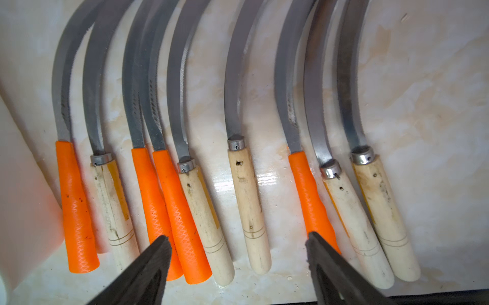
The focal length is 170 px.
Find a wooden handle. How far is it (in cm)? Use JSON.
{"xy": [389, 226], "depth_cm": 15.8}
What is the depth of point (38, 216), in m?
0.172
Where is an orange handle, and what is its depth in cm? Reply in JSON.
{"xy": [84, 263], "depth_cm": 19.6}
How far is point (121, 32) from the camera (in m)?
0.151
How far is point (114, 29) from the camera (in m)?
0.149
